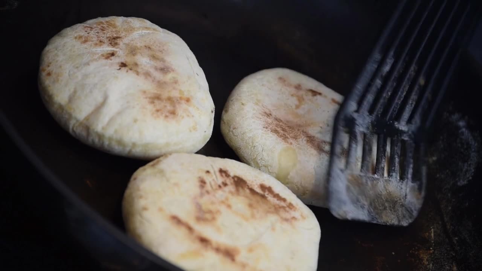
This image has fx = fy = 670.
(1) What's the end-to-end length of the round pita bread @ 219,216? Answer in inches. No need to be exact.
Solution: 5 in
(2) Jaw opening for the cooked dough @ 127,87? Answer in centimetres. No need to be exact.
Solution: 12 cm
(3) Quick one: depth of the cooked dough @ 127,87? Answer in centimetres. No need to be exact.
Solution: 43 cm
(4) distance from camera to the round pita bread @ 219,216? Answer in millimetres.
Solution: 394 mm
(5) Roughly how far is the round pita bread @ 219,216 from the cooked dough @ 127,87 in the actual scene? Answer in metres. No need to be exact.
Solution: 0.11 m
